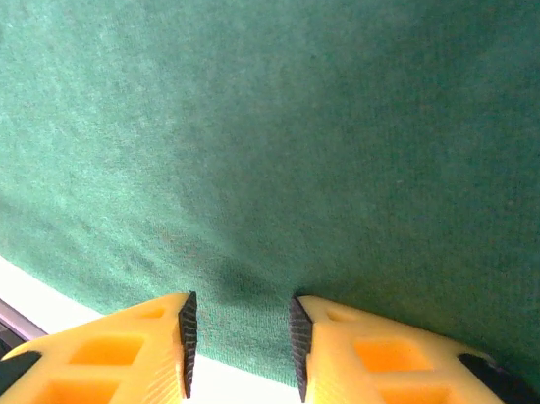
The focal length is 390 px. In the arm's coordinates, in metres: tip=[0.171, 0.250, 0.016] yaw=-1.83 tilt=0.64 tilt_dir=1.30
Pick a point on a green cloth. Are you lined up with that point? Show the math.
Green cloth: at (245, 124)
Going straight down, the gripper lands at: (263, 297)
Offset right in the picture ≈ -0.007 m
Offset up in the picture ≈ 0.045 m
Picture right, in the arm's axes = (cos(yaw), sin(yaw)) = (cos(-1.83), sin(-1.83)) = (-0.256, -0.967)
Picture up, in the arm's axes = (-sin(yaw), cos(yaw)) = (0.967, -0.256)
Move = offset right * picture right + offset up * picture up = -0.007 * (-0.256, -0.967) + 0.045 * (0.967, -0.256) = (0.045, -0.005) m
New position = tip + move = (0.171, 0.250) + (0.045, -0.005) = (0.216, 0.245) m
Distance to move = sqrt(0.045^2 + (-0.005)^2) = 0.045 m
Lined up (within 0.02 m)? 0.045 >= 0.02, so no
